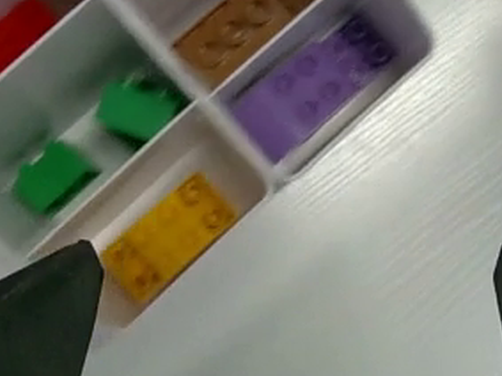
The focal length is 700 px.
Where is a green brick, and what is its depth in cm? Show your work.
Pixel: (54, 180)
Opposite edges: (26, 204), (78, 151)
Span in the image = sqrt((78 - 26)^2 + (204 - 151)^2) = 74 px
True span ≈ 3.5 cm
Distance = focal length * true span / span in the image = 700 * 3.5 / 74 = 33.1 cm
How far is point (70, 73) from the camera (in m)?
0.288
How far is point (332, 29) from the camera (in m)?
0.332
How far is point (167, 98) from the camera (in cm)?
30.7
